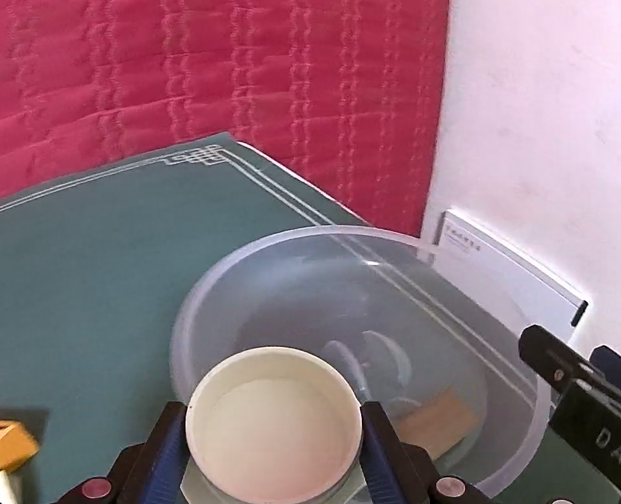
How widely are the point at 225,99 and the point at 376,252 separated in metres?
0.376

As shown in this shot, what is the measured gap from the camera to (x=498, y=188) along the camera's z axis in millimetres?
801

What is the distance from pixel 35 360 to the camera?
0.715 ft

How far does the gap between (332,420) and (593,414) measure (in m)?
0.088

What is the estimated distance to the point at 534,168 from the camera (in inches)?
28.02

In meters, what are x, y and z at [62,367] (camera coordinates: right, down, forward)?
(-0.161, 0.072, 0.217)

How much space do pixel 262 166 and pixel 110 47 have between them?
0.862ft

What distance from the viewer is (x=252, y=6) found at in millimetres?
505

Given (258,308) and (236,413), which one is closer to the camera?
(236,413)

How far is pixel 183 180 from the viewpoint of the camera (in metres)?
0.451

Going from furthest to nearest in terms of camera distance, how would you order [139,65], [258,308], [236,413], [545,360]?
[139,65]
[258,308]
[545,360]
[236,413]

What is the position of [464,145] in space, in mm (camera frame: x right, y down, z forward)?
(346, -246, 837)

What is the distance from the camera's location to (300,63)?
59.5 centimetres

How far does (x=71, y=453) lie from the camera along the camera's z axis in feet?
0.556

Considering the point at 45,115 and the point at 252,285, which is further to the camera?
the point at 45,115

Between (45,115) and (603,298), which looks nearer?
(45,115)

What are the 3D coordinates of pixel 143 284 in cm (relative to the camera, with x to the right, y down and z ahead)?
(-13.0, 2.3, 29.4)

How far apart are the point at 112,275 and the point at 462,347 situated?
277mm

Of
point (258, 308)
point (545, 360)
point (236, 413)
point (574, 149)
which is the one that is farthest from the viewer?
point (574, 149)

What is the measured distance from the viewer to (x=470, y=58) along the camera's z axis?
2.436 ft

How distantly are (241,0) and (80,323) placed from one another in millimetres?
486

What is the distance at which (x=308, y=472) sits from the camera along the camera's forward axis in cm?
9.2

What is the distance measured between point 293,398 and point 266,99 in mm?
563
